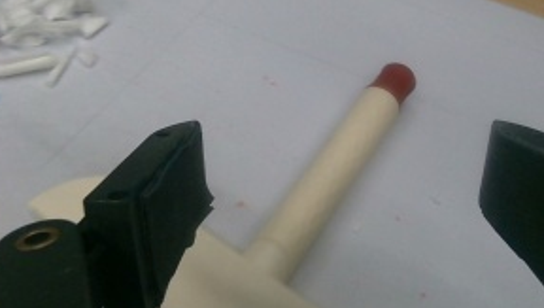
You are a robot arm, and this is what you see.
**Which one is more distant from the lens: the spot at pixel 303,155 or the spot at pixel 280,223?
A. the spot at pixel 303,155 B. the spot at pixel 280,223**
A.

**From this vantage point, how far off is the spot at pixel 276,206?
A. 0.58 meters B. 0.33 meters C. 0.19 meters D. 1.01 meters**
C.

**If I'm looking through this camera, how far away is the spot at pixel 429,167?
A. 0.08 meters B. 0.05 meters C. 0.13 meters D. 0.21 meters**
D.

